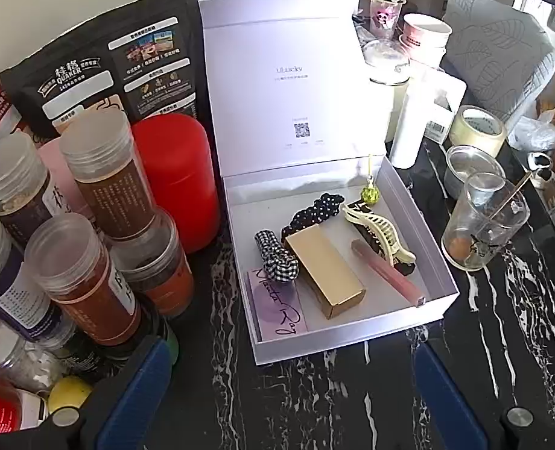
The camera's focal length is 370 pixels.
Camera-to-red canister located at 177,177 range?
14.0 inches
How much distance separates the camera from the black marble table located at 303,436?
12.7 inches
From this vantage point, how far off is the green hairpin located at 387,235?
16.8 inches
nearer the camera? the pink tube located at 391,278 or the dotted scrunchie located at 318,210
the pink tube
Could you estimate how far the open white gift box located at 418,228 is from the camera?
16.9 inches
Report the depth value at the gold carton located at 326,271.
15.5 inches
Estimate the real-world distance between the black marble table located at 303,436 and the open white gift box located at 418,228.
10.8 inches
